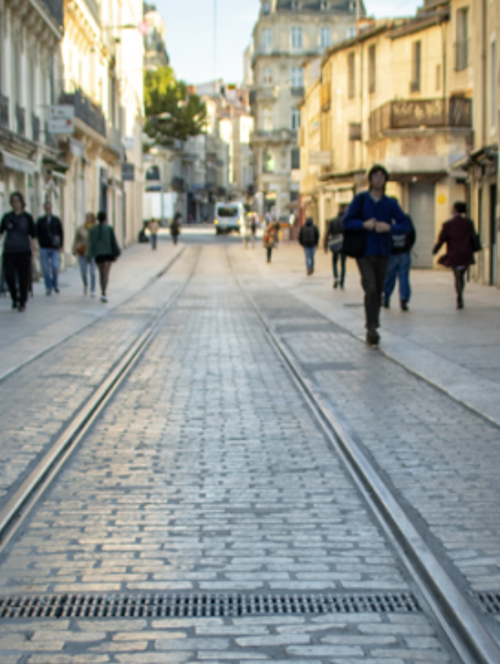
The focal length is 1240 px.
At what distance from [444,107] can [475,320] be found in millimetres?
26817

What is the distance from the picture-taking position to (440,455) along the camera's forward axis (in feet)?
24.4

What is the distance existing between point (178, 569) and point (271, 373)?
6.89 metres

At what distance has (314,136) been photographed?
7257 cm

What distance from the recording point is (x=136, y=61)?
7483 cm

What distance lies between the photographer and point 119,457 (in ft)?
24.6

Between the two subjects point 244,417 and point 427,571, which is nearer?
point 427,571

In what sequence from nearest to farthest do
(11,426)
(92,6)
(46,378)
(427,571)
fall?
1. (427,571)
2. (11,426)
3. (46,378)
4. (92,6)

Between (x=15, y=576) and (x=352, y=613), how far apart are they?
1.39m

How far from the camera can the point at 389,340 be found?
48.1 feet

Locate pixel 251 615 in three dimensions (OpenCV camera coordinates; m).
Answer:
(0.01, 1.00, 4.39)

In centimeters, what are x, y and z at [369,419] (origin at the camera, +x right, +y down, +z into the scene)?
(85, 62, 885)

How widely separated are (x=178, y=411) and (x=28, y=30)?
27.3 m

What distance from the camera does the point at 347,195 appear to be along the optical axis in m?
60.3

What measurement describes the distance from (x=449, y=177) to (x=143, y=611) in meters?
39.0

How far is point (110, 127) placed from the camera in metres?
58.0

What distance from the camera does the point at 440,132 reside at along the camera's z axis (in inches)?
1702

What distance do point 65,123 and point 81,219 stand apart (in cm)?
1381

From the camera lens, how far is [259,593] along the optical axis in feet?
15.3

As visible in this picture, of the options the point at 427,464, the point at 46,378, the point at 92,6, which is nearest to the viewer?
the point at 427,464

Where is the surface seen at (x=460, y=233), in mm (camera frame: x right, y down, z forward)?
(3237, -1503, 19227)

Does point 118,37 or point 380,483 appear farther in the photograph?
point 118,37

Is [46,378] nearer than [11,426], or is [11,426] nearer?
[11,426]
